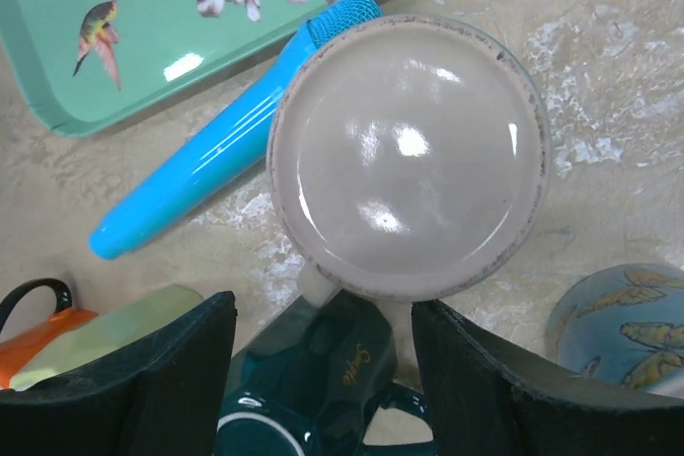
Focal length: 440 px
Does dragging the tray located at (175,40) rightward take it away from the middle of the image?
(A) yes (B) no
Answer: (B)
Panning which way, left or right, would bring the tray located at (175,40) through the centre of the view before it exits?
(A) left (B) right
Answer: (A)
